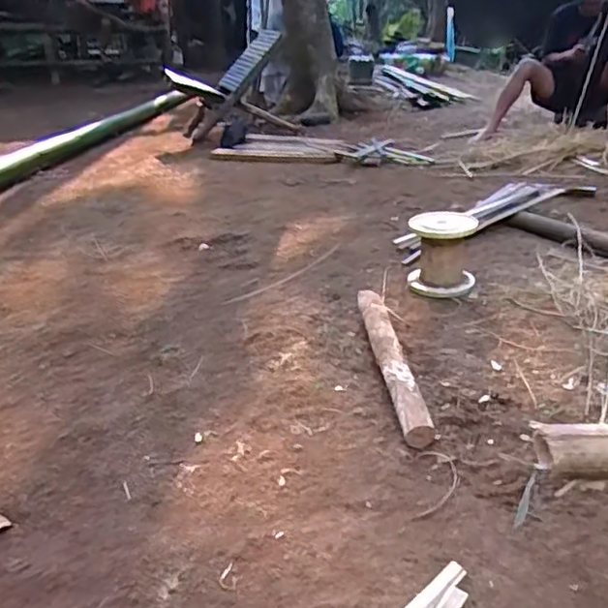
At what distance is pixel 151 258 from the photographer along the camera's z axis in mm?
2290

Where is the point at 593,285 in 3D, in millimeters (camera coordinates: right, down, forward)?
(812, -53, 1747)

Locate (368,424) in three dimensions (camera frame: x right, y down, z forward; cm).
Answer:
(13.6, 25.5, 132.0)

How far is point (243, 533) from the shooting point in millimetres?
1057

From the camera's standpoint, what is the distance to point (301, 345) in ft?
5.246

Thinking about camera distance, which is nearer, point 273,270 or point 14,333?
point 14,333

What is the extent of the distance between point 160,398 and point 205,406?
0.110 metres

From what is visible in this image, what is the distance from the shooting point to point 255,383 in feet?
4.855

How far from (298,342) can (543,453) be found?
74.6 cm

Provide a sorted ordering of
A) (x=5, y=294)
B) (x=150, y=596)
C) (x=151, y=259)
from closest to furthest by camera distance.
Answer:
(x=150, y=596) < (x=5, y=294) < (x=151, y=259)

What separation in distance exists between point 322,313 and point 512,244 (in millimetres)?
770

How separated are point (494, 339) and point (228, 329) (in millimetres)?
714

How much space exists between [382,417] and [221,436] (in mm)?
347

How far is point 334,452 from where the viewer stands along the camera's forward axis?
125.2 cm

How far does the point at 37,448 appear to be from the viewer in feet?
4.165

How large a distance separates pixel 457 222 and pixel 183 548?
1.213m

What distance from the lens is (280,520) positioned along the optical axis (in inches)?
42.69

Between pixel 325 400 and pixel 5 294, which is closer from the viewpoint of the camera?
pixel 325 400

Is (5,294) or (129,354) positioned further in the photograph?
(5,294)

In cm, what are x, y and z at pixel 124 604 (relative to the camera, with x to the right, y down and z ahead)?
(-27.2, 45.5, 94.3)

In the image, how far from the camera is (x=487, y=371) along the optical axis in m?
1.464

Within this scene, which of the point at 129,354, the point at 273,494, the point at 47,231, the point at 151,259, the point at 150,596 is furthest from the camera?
the point at 47,231

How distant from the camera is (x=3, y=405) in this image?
4.625 ft
